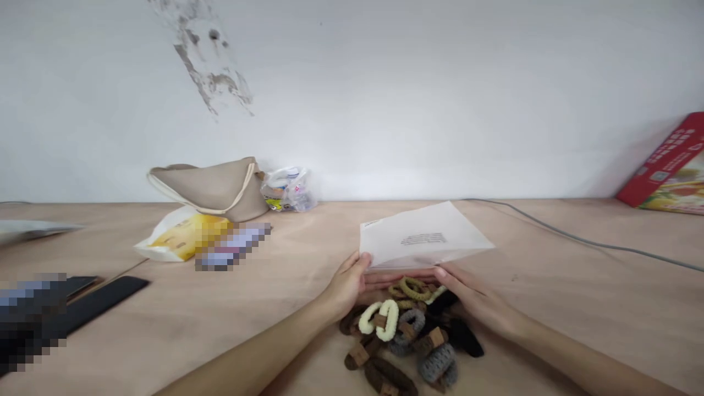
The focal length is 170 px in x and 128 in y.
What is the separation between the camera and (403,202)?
0.548m

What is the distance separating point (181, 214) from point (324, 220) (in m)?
0.340

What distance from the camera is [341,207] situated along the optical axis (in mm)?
557

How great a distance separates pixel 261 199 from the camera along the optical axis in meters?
0.533

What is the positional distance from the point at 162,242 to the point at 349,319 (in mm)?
428

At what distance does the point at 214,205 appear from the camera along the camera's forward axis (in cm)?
46.7

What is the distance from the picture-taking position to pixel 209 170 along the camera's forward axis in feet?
1.505

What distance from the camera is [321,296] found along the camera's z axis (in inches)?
8.65

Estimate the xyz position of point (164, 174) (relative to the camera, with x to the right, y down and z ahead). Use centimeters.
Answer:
(-49.3, -7.9, 43.8)

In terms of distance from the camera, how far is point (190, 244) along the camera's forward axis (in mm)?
388

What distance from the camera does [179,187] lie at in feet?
1.464

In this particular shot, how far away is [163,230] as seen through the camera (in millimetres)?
378

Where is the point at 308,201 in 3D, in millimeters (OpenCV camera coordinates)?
(-162, 14, 546)

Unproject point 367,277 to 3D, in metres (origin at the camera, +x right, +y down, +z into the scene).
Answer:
(0.011, 0.169, 0.278)
